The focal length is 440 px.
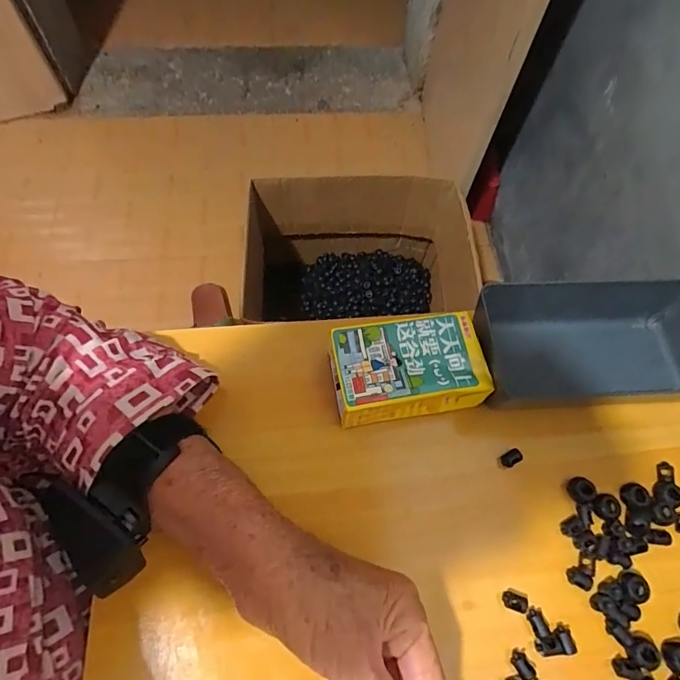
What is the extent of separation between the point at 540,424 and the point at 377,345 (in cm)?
14.3

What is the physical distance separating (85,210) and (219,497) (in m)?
1.061

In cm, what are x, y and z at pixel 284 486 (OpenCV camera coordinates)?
(-3.9, 10.2, 30.6)

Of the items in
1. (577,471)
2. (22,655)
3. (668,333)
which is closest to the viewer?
(22,655)

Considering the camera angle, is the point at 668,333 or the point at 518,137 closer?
the point at 668,333

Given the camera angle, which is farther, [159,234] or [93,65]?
[93,65]

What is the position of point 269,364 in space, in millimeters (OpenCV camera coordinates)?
(-55, 19, 344)

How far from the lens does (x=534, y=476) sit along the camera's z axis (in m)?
0.320

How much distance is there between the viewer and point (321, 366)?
0.342m

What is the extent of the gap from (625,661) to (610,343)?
226mm

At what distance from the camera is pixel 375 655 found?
206mm

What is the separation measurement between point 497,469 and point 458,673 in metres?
0.129

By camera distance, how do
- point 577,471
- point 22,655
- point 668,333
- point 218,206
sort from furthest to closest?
point 218,206
point 668,333
point 577,471
point 22,655

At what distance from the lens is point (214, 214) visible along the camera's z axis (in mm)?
1066

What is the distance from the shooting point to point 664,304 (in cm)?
36.5

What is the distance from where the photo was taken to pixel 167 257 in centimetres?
95.2

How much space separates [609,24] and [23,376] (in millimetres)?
853

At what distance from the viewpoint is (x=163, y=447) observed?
254mm

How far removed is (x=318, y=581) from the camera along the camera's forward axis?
21.3 centimetres

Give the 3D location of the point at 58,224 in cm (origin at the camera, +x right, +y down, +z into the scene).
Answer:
(-65.5, -26.9, 102.3)

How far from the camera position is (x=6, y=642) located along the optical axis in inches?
8.79

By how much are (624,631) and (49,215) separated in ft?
4.014

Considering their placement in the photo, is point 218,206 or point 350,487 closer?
point 350,487
